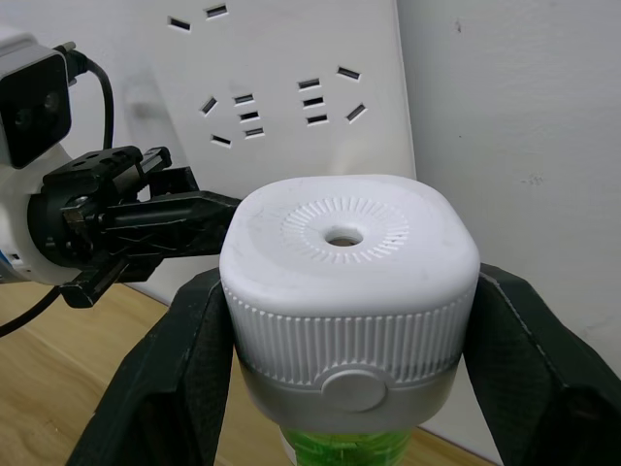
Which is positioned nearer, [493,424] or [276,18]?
[493,424]

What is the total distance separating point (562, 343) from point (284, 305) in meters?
0.05

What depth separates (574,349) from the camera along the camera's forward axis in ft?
0.20

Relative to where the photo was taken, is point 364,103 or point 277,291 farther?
point 364,103

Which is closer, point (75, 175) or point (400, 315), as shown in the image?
point (400, 315)

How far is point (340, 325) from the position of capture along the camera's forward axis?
0.226 feet

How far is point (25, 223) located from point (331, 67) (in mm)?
151

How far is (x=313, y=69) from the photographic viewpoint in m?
0.13

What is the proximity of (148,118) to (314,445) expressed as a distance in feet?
0.79

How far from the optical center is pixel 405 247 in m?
0.08

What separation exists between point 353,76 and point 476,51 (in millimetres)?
52

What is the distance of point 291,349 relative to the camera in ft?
0.24

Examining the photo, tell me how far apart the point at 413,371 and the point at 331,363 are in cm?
1.7

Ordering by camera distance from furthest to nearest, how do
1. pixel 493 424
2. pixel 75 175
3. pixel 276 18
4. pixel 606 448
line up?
pixel 75 175
pixel 276 18
pixel 493 424
pixel 606 448

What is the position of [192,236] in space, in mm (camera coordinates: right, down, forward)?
(-50, 1, 159)

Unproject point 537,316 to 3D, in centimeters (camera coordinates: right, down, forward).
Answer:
(4.1, 1.5, 6.8)

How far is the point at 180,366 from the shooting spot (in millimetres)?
61

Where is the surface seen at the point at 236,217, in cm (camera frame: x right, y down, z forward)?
(-1.9, -0.4, 9.6)

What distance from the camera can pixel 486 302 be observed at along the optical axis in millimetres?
79

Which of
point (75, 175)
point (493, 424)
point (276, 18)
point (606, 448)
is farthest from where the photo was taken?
point (75, 175)

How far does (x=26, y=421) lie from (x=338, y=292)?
42.1cm

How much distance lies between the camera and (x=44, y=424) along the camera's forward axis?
34.3 centimetres

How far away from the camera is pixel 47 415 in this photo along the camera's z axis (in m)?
0.35
